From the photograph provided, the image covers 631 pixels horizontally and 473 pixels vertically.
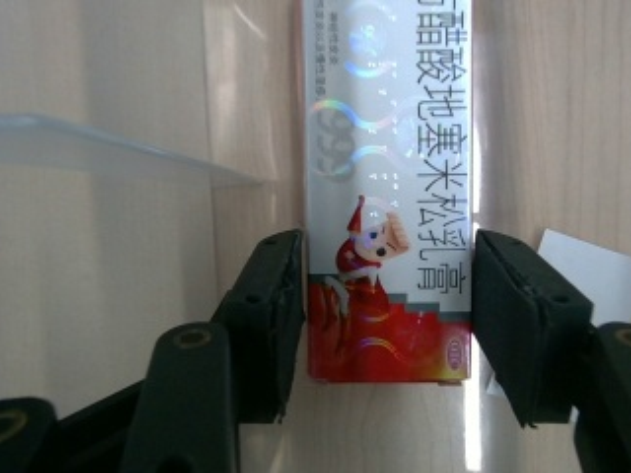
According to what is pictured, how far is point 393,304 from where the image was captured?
8.6cm

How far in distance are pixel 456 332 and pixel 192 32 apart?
11.1 centimetres

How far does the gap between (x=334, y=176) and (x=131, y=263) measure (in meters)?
0.081

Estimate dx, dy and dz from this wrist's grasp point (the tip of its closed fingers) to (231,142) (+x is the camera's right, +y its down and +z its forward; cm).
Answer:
(-4.3, -3.4, 1.9)

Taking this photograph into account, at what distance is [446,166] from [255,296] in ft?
0.145

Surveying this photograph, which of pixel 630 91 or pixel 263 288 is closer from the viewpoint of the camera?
pixel 263 288

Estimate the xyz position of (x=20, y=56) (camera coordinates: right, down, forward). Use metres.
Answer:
(-0.087, -0.053, 0.134)

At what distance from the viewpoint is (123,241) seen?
13.6 cm

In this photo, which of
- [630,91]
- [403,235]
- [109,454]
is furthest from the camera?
[630,91]

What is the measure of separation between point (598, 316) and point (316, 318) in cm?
9.0

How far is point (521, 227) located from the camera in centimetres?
12.3

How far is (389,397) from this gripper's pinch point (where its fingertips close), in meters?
0.049

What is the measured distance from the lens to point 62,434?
60mm

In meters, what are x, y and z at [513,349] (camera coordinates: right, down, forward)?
(0.036, 0.021, 0.075)

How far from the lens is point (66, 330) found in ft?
0.461

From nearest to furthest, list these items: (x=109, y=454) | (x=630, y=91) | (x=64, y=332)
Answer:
(x=109, y=454) → (x=630, y=91) → (x=64, y=332)

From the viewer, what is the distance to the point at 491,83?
121mm

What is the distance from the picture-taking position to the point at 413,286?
8.5 centimetres

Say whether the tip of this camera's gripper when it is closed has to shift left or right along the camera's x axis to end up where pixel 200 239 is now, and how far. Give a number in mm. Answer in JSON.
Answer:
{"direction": "left", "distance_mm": 53}

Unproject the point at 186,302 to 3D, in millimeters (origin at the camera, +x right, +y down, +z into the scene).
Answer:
(-39, 20, 136)

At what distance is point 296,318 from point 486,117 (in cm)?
8.2

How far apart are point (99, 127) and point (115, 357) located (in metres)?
0.071

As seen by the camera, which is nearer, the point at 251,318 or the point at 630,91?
the point at 251,318

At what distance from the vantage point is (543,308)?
6.8 centimetres

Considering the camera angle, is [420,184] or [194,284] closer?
[420,184]

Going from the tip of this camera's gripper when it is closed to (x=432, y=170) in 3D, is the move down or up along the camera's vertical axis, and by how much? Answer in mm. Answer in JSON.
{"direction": "up", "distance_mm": 20}

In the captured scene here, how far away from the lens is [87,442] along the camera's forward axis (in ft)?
0.211
